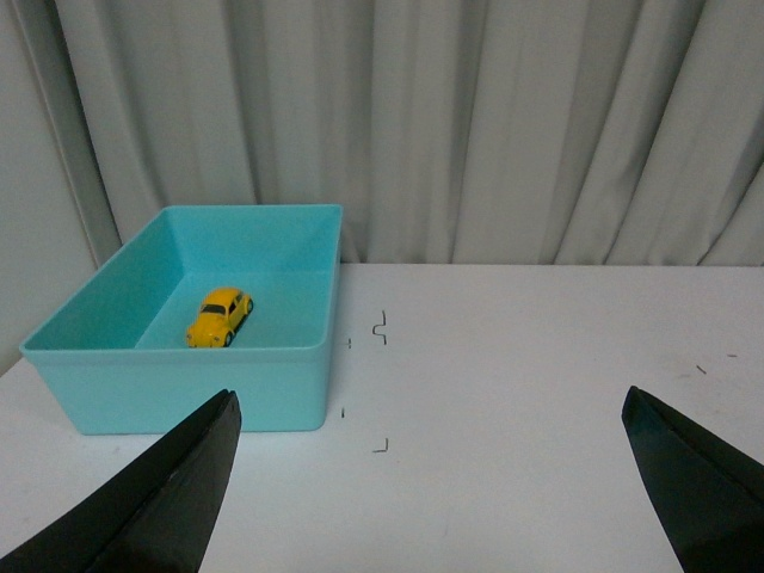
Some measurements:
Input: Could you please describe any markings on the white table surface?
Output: The white surface has a few small, thin dark marks, some of them angular like corners.
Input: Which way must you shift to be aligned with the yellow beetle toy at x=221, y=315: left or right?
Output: left
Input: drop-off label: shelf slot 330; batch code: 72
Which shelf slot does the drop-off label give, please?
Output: Shelf slot 330
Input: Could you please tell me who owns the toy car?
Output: I can't tell from the photo.
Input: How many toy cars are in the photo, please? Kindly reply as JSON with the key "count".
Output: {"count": 1}
